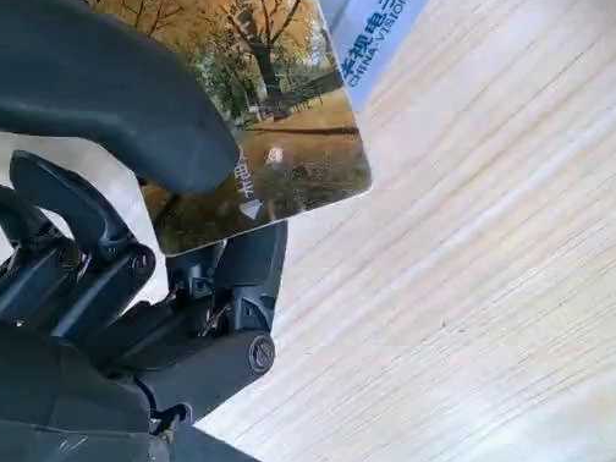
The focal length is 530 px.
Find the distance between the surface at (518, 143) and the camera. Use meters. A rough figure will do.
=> 0.17
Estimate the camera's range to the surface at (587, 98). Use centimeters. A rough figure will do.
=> 16
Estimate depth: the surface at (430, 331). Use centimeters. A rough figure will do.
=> 21
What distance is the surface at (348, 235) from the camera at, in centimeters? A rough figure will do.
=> 18
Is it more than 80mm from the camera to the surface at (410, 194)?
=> Yes.
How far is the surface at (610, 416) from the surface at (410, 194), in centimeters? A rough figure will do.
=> 15
